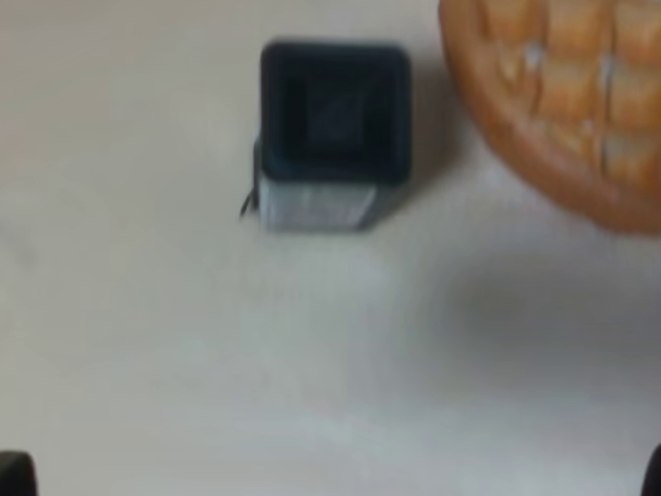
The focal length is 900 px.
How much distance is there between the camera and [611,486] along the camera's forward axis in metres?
0.320

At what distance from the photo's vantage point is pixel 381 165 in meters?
0.252

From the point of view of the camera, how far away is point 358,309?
32.2 cm

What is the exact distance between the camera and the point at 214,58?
12.74 inches

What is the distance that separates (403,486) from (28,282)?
149 mm

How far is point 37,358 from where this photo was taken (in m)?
0.310

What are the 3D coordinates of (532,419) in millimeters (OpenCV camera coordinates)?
(71, 61, 321)

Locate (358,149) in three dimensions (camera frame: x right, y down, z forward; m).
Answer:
(0.008, -0.027, 0.252)

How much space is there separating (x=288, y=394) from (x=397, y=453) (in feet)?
0.142

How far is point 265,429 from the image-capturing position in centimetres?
31.3

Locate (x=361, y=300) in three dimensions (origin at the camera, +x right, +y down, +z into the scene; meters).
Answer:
(0.011, 0.019, 0.322)

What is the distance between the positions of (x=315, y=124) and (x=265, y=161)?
17 mm

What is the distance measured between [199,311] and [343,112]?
0.101 meters

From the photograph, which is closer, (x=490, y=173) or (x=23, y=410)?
(x=23, y=410)

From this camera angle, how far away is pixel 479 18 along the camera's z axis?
0.992 ft

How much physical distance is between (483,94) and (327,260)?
0.078 metres

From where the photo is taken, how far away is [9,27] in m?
0.320

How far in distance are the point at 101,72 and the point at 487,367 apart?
0.172 metres

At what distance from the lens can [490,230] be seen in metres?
0.330
